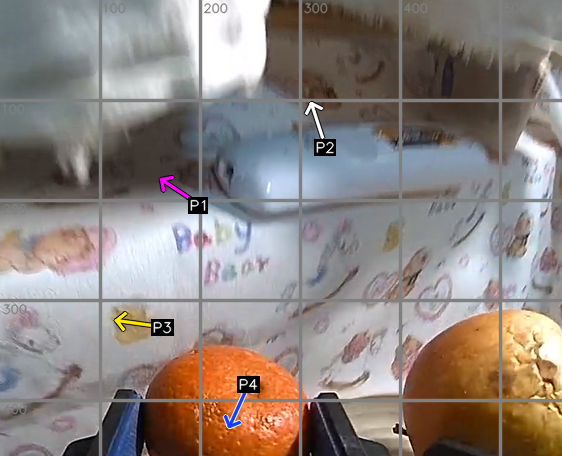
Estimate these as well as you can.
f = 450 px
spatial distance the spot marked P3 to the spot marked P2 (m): 0.188
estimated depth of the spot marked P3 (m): 0.140
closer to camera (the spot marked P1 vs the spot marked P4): spot marked P4
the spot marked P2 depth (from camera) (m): 0.272
